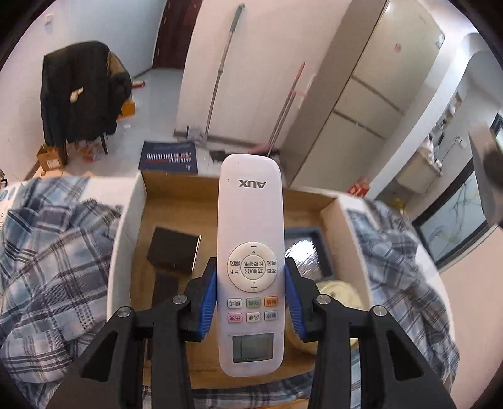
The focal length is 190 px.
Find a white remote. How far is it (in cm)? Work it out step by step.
Pixel: (250, 236)
Edge pixels: (217, 265), (284, 265)
Span in pixels = 284 - 217 = 67 px
Real span ≈ 3.7 cm
Depth = focal length * real span / span in pixels = 190 * 3.7 / 67 = 10.5 cm
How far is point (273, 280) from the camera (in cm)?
10.1
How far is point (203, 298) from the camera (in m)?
0.078
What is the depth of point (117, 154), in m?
1.172
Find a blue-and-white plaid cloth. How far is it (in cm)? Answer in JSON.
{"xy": [399, 286], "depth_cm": 22.4}
